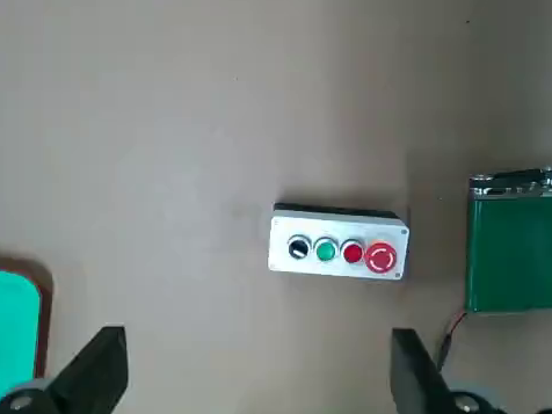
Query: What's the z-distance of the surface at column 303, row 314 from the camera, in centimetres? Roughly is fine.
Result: Around 66 centimetres
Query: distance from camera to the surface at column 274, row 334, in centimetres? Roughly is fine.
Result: Around 67 centimetres
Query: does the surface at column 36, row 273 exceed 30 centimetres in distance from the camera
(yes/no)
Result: Yes
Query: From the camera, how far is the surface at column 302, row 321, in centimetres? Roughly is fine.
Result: Around 66 centimetres
